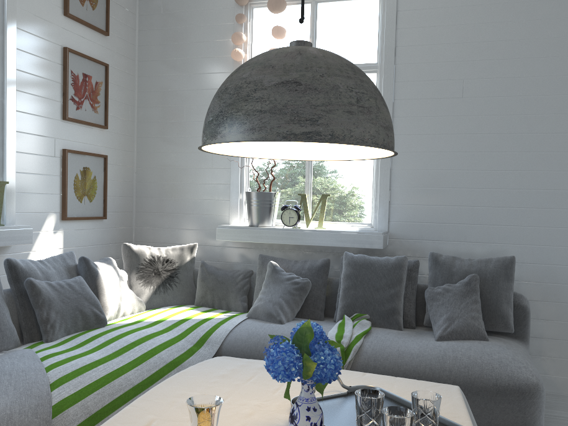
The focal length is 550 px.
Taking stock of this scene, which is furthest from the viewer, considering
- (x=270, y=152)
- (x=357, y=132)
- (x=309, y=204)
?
(x=309, y=204)

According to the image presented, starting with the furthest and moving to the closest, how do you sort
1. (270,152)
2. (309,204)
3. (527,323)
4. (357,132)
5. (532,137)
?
1. (309,204)
2. (532,137)
3. (527,323)
4. (270,152)
5. (357,132)

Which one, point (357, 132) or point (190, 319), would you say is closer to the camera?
point (357, 132)

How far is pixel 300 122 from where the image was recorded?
1.40 metres

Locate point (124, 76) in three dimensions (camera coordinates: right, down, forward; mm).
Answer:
(-1516, -1300, 5296)

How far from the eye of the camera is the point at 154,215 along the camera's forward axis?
214 inches

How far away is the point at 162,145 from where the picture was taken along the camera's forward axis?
5396mm

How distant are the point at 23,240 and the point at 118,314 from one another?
0.85m

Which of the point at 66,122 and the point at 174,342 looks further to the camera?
the point at 66,122

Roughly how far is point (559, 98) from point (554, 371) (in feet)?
7.09

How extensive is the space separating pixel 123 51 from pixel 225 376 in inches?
155

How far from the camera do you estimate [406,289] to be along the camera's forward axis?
13.8 feet

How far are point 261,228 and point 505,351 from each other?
2.20 meters

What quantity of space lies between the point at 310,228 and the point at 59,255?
2031 millimetres

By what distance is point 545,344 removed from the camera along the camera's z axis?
4.35m

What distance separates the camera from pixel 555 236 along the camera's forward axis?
4.33m

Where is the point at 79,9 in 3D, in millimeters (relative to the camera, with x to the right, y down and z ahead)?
(-1694, -1679, 4629)

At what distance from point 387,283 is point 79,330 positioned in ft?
7.21

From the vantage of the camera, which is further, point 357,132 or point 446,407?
point 446,407

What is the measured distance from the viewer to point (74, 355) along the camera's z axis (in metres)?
3.09

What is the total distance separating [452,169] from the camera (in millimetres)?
4567

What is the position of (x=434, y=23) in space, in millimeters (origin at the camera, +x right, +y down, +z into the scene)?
(1251, -1571, 4608)

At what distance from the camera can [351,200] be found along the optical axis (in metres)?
4.90
